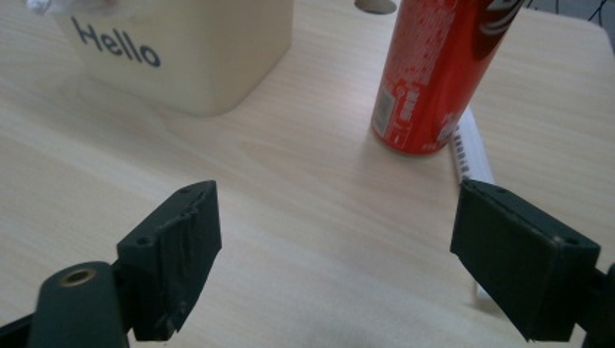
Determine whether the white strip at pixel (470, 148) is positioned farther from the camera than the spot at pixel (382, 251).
Yes.
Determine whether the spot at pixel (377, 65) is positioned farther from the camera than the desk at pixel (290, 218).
Yes.
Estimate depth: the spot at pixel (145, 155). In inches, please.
8.4 inches.
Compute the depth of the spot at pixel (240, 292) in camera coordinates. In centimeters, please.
16.1 centimeters.
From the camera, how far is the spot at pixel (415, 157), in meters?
0.222 meters.
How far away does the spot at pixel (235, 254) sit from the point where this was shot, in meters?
0.173 meters.
